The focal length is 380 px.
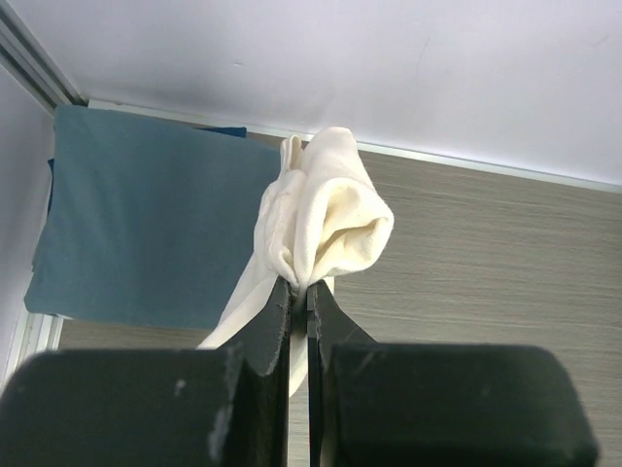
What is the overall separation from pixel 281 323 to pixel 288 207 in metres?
0.058

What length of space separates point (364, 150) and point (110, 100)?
32.7cm

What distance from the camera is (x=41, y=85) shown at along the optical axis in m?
0.403

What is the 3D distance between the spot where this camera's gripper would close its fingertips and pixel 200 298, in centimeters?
26.4

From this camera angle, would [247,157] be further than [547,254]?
No

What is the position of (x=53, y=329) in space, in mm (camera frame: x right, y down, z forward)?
(-281, 102, 412)

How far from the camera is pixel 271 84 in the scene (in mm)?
405

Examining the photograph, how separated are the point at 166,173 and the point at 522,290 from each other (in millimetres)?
474

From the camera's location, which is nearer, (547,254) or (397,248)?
(397,248)

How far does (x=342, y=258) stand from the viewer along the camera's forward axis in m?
0.134

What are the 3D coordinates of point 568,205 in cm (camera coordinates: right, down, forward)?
(37.4, -4.4, 55.2)

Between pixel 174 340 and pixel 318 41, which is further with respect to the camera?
pixel 174 340

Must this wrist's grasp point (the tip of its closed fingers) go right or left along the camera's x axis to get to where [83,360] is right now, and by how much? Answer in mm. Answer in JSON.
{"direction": "left", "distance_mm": 17}

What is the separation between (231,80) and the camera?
0.404 m

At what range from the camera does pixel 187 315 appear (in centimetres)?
38.1

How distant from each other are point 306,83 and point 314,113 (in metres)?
0.060

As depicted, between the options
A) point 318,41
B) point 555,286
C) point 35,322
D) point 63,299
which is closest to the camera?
point 318,41

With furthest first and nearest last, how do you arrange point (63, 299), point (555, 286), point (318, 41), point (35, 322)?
point (555, 286)
point (35, 322)
point (63, 299)
point (318, 41)

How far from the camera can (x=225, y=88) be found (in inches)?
16.49

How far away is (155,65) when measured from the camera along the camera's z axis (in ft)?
1.274

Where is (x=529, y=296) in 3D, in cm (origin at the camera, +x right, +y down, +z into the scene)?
(29.5, 8.2, 51.5)

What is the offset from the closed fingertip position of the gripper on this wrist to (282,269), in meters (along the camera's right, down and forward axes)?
(-0.007, -0.007, -0.017)

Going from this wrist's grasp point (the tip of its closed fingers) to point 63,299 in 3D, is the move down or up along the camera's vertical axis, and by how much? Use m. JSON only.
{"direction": "down", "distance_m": 0.043}

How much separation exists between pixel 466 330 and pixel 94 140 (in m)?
0.489

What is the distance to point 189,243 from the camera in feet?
1.285

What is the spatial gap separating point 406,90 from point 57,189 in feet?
1.217

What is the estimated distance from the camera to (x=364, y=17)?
305mm
